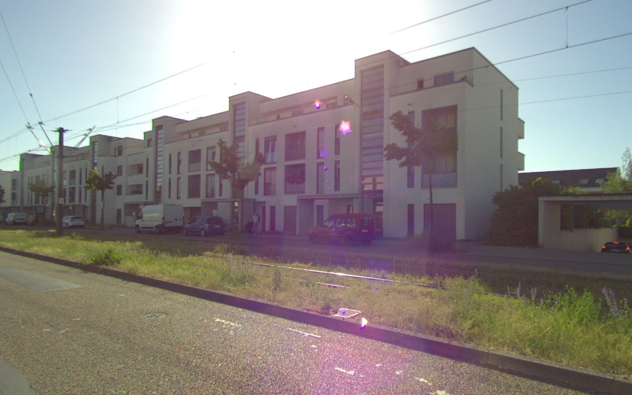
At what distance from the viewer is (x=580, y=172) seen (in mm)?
65187

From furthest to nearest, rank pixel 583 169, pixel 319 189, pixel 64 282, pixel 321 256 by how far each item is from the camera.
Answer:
pixel 583 169, pixel 319 189, pixel 321 256, pixel 64 282

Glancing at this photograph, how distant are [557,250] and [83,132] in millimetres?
29768

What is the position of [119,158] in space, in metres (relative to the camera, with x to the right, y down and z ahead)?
(-28.84, -5.61, 60.84)

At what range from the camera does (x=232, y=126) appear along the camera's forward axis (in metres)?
41.3

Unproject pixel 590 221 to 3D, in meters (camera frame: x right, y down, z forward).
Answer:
(17.77, 1.53, 25.90)

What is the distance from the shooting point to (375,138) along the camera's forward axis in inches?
1198

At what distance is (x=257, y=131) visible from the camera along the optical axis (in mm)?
38559

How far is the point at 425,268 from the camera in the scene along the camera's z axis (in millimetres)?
11702

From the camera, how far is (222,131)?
4621 cm

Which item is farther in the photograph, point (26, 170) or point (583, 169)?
point (26, 170)

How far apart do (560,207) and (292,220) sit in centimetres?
2049

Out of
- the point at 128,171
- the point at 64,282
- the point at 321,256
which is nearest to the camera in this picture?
the point at 64,282

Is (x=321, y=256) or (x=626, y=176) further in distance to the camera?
(x=626, y=176)

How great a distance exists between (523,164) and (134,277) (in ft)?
115

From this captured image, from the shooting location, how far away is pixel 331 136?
107 feet

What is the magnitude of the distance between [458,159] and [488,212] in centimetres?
534

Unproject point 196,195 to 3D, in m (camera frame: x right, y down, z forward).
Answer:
(-13.14, -0.19, 45.14)

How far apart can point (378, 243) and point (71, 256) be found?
15368 millimetres

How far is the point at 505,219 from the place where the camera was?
21.8 metres

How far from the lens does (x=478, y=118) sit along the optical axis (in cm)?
2723

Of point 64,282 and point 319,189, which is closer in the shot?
point 64,282

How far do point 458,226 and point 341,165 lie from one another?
1037 centimetres
